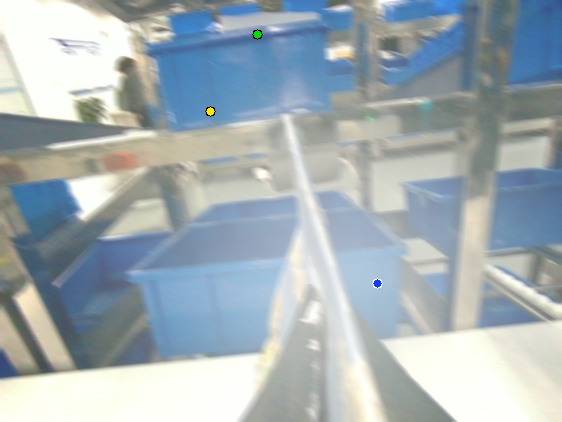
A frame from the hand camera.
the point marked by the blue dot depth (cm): 59.6
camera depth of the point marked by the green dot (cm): 63.8
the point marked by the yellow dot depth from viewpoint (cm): 68.0
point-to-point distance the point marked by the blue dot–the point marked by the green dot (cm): 49.0
